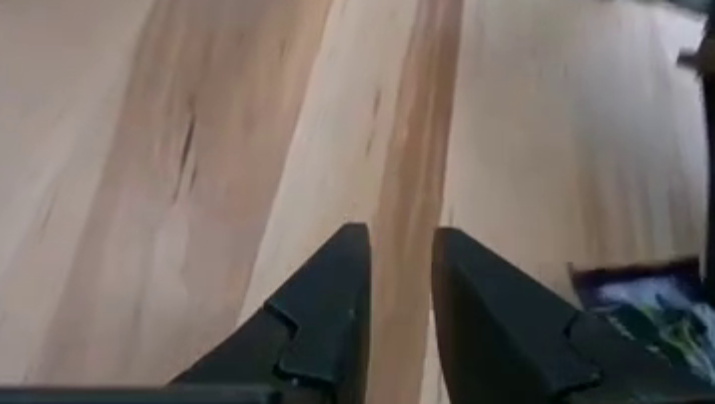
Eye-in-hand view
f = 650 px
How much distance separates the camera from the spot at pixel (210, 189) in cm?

14.3

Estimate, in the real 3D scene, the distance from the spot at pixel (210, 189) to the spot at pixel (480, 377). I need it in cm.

8.2

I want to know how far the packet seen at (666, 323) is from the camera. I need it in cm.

18.7

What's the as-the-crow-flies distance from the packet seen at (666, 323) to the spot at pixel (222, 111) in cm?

13.6

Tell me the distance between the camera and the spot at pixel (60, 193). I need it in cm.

12.7

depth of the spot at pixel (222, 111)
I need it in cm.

15.3

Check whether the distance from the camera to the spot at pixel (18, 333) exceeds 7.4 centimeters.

yes

